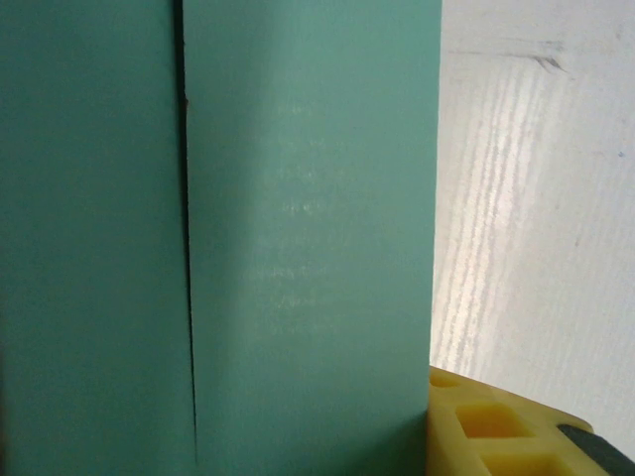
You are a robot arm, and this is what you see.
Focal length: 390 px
**Question:** Is the distance from the camera to point [442, 428] greater than the distance to point [628, 172]? True or false?
**Answer:** False.

**Question:** In this picture, how far from the camera is point [292, 419]? Answer in a sentence.
**Answer:** The camera depth at point [292, 419] is 0.063 m.

**Question:** depth of point [278, 245]
Answer in a sentence.
**Answer:** The depth of point [278, 245] is 0.061 m.

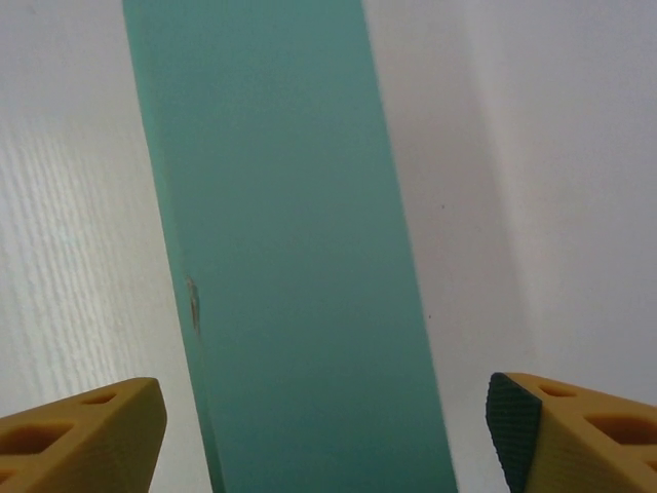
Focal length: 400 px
**Question:** In this picture, how far from the camera is point [513, 265]? Answer in a sentence.
**Answer:** The camera depth at point [513, 265] is 0.175 m.

**Question:** depth of point [376, 52]
Answer in a sentence.
**Answer:** The depth of point [376, 52] is 0.172 m.

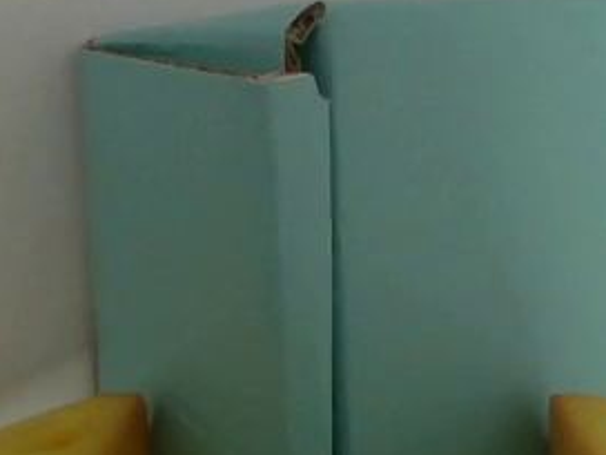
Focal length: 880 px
**Question:** In this picture, how far from the camera is point [477, 139]? Answer in a sentence.
**Answer:** The camera depth at point [477, 139] is 0.085 m.

**Question:** depth of point [21, 134]
Answer in a sentence.
**Answer:** The depth of point [21, 134] is 0.102 m.

